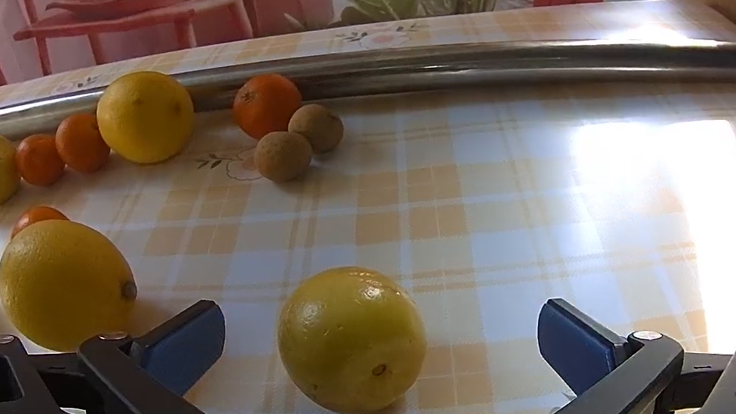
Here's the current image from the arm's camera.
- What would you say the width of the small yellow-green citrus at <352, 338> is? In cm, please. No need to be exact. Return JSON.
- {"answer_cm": 5}
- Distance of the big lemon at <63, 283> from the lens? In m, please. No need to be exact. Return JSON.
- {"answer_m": 0.16}
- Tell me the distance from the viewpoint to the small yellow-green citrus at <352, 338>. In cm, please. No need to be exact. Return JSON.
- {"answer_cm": 14}
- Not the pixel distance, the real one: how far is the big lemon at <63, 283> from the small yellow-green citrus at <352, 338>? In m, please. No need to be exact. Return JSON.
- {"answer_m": 0.11}
